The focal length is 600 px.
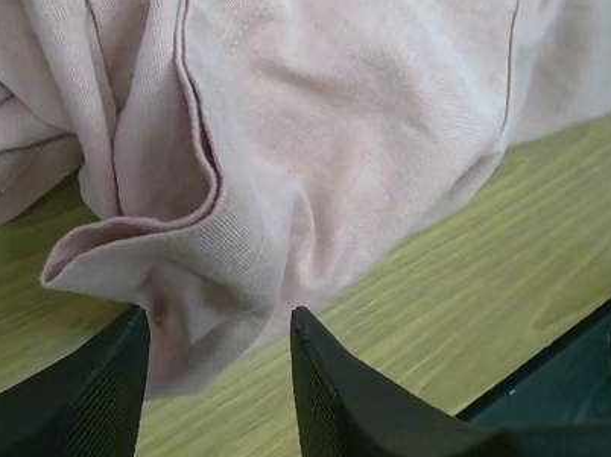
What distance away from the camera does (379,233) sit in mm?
197

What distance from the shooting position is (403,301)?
0.300 m

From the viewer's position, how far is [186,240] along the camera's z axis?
127 mm

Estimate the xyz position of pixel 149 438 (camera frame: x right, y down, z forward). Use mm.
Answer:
(-61, 83, 227)

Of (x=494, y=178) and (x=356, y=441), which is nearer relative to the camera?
(x=356, y=441)

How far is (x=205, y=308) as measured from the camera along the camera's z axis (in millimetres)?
146

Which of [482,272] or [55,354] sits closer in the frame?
[55,354]

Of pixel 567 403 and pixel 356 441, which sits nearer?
pixel 356 441

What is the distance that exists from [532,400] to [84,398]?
332 mm

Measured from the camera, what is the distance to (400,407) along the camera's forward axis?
0.086 m

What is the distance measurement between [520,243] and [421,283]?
0.254 ft

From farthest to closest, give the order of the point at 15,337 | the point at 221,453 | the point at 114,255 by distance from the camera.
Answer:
the point at 221,453 > the point at 15,337 > the point at 114,255

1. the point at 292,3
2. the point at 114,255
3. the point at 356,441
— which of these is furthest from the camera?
the point at 292,3

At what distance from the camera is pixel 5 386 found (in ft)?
0.641

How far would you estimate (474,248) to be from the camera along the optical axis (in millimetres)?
327

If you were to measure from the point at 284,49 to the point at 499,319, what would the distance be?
0.743 ft

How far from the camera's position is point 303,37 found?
0.178m

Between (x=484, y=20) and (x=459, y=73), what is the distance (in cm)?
3.1

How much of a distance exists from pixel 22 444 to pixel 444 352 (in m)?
0.278

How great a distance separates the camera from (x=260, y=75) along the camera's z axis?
174mm

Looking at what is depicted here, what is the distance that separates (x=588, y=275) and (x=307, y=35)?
0.287 meters

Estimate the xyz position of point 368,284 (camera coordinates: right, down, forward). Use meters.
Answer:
(0.029, 0.027, 0.286)

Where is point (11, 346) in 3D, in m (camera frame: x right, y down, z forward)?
(-0.102, 0.041, 0.196)
